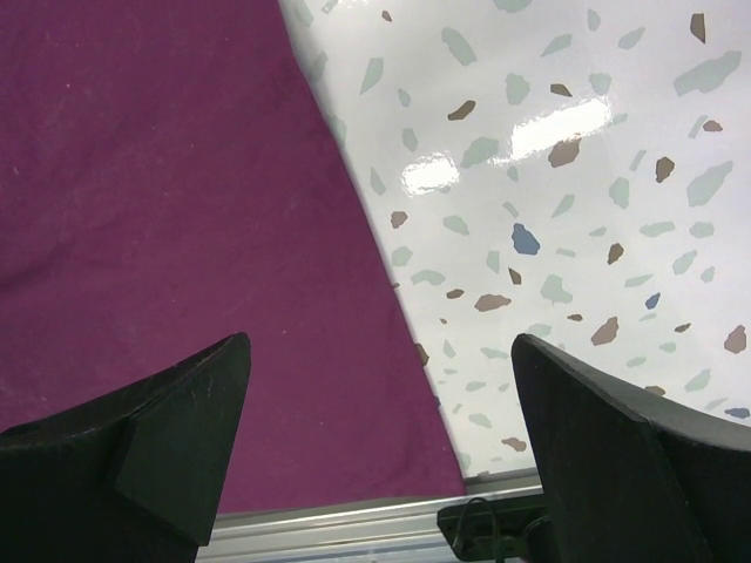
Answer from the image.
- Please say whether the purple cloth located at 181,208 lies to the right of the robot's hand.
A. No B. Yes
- A
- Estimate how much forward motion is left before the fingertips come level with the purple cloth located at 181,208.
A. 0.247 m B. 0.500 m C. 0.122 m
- C
